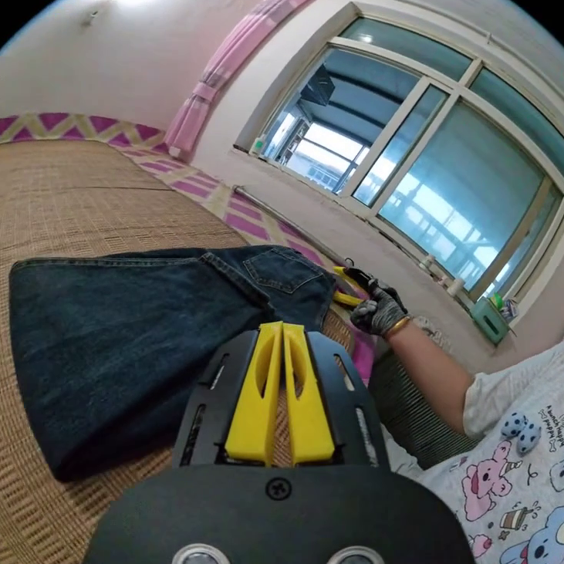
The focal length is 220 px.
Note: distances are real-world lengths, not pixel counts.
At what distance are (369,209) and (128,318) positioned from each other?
4.039 ft

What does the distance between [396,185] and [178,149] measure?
5.425ft

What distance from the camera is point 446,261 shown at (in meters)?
1.05

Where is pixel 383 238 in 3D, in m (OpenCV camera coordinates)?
(0.526, -0.240, 1.062)

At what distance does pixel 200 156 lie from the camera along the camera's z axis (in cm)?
150.9

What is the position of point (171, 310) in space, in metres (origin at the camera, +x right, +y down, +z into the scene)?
(-0.127, 0.029, 0.229)

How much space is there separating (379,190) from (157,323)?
1291 millimetres

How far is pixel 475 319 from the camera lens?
2.749ft

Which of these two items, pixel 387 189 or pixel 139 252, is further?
pixel 387 189

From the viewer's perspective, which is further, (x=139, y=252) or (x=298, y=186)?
(x=298, y=186)

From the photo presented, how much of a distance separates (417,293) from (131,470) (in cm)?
121.6

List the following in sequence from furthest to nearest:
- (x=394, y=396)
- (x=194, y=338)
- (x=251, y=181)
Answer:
(x=251, y=181)
(x=394, y=396)
(x=194, y=338)

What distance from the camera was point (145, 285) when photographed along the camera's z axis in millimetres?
241

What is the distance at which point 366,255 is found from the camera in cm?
109.0

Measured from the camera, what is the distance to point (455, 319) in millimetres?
911

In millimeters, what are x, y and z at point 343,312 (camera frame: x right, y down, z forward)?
(159, 75, 542)

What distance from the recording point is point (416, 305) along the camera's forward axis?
0.99 meters

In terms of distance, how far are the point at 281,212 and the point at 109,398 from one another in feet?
4.10

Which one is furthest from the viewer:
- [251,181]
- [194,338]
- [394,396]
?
[251,181]

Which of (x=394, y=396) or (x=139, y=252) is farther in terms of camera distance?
(x=394, y=396)

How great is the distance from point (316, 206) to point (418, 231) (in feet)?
1.98

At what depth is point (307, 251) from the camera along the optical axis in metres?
0.96

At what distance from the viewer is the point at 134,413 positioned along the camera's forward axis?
0.12 meters
